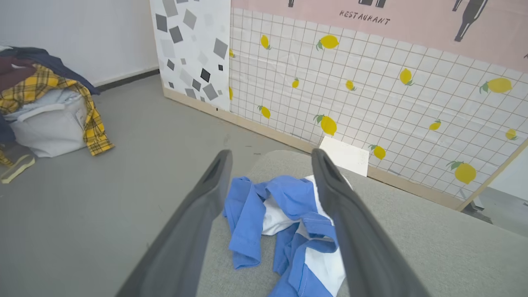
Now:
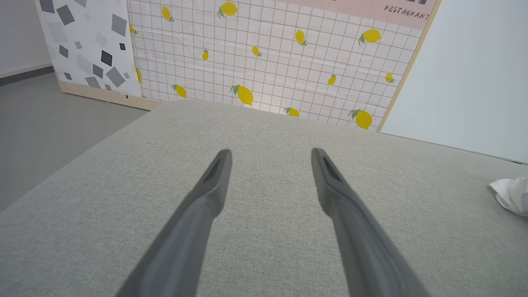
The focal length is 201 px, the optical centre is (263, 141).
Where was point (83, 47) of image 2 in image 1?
[187, 63]
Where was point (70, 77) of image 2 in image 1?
[173, 86]
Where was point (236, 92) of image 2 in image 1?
[319, 121]
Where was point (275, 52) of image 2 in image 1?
[372, 89]
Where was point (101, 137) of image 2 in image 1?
[195, 149]
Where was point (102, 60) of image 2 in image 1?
[201, 76]
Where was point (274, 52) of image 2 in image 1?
[371, 88]
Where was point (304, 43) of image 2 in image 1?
[409, 83]
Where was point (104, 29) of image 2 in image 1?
[206, 50]
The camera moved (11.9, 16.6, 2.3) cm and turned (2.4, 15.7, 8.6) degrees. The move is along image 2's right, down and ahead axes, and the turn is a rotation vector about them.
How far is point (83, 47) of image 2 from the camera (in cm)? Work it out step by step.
Same point in image 1: (187, 63)
Lens distortion: too large to triangulate
Estimated depth ≈ 96.2 cm
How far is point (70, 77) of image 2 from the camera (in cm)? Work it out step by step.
Same point in image 1: (173, 86)
Lens distortion: too large to triangulate
Estimated depth ≈ 106.4 cm
